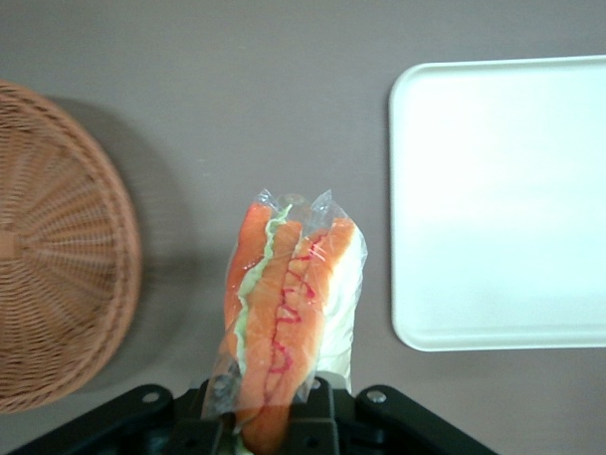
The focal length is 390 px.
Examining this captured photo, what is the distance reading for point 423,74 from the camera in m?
0.348

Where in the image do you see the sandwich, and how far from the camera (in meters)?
(289,316), 0.127 meters

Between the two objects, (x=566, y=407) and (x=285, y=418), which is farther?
(x=566, y=407)

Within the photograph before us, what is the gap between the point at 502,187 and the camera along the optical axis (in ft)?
1.170

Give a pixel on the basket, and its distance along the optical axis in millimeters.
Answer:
[55, 256], 364 millimeters

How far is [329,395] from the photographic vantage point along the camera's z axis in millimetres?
112

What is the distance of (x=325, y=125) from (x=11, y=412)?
0.382m

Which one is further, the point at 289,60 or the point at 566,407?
the point at 566,407

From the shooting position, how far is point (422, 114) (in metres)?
0.353

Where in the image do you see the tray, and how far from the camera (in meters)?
[507, 201], 0.358 meters

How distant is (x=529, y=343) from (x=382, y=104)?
0.272 m

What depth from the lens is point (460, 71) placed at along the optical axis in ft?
1.138

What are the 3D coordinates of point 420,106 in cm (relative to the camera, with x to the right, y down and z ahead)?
(10.7, -11.1, 35.2)

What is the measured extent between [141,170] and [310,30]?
8.07 inches

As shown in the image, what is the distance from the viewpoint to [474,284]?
367 mm

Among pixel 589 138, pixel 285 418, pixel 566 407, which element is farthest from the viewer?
pixel 566 407

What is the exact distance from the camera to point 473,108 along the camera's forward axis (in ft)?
1.149

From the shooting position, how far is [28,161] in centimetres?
35.6

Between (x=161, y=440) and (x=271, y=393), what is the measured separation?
3.2cm

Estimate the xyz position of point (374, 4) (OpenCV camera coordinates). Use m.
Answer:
(0.065, -0.201, 0.347)
